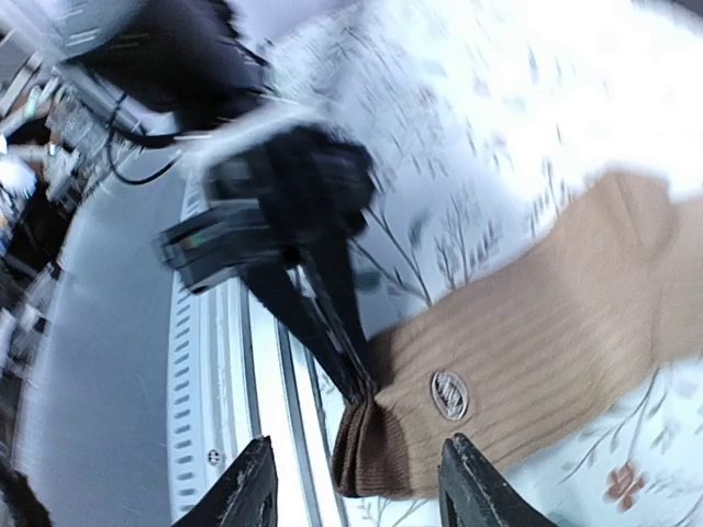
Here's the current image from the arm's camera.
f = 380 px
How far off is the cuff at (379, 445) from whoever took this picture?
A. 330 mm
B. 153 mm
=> B.
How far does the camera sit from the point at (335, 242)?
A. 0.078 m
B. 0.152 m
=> B.
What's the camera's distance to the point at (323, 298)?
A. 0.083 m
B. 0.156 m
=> B.
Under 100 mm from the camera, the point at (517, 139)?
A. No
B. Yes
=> A.
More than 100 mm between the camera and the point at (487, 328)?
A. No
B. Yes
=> B.
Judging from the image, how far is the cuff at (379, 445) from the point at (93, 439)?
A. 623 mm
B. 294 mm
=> B.
